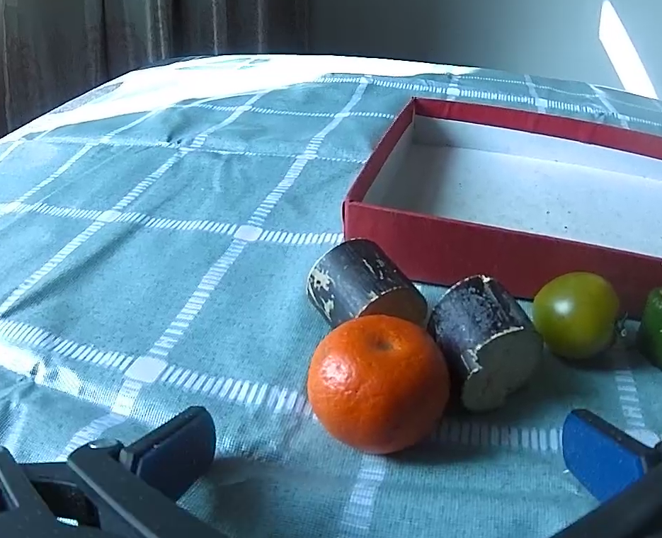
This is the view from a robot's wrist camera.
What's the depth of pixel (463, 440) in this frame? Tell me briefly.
Somewhere near 16.0 cm.
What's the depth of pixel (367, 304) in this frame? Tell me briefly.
Somewhere near 17.7 cm.
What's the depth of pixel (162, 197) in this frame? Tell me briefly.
Somewhere near 31.0 cm.
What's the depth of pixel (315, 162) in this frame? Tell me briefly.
Somewhere near 34.9 cm.
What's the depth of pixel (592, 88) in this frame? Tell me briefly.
Somewhere near 58.6 cm.
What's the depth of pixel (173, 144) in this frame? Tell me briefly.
Somewhere near 38.7 cm.
